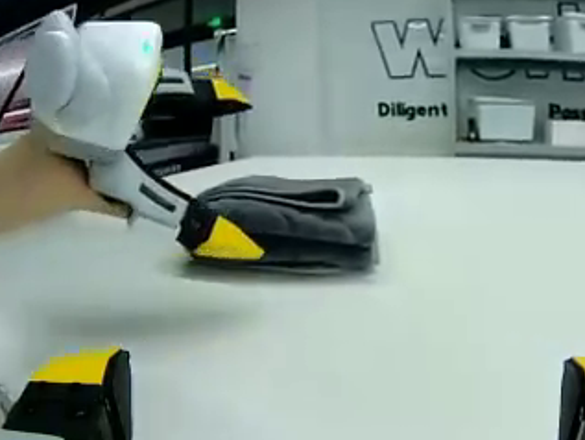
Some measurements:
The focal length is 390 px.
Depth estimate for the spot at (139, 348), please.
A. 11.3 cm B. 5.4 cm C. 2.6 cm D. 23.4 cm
D.

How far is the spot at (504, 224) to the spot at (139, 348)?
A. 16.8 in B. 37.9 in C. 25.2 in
A.

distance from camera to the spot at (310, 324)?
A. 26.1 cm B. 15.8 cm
A.

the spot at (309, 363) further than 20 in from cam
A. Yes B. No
B.

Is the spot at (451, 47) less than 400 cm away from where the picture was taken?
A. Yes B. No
A.

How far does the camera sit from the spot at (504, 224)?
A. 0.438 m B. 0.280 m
A.

